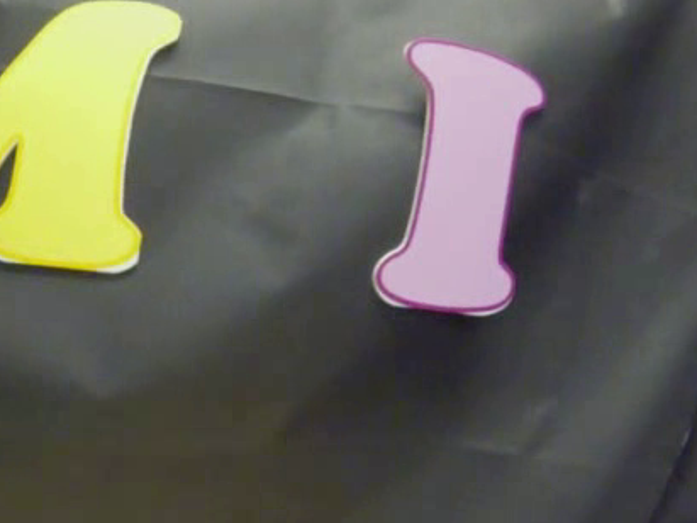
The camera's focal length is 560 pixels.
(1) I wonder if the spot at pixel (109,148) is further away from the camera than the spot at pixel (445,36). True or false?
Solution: false
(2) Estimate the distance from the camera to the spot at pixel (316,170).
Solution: 49.9 cm
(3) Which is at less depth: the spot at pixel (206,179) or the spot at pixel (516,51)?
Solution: the spot at pixel (206,179)
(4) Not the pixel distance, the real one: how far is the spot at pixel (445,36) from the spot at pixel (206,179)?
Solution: 31.4 cm
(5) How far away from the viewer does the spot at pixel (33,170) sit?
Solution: 43.3 cm
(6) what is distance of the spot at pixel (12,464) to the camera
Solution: 41.3 cm
